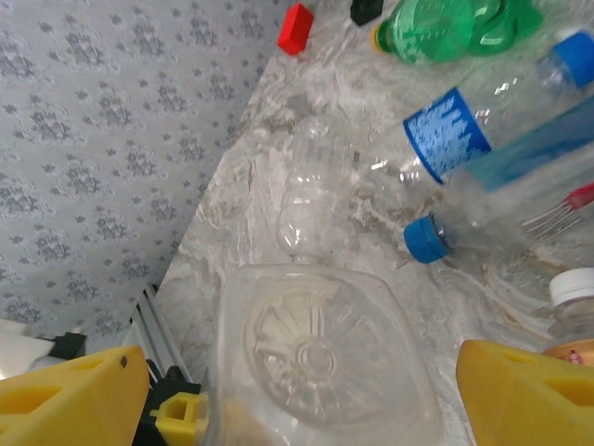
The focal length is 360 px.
Distance from the end of the fingers to the blue-capped bottle at 512,95, please. (in inches) Roughly is fine. Answer: approx. 8 in
Quick one: lateral offset from the jaws to the white cap at 574,283? (in inches) Roughly is fine. Answer: 5 in right
What is the forward (approach-axis) distance from the jaw tips to the white cap at 574,283? (in inches) Roughly is fine. Answer: approx. 3 in
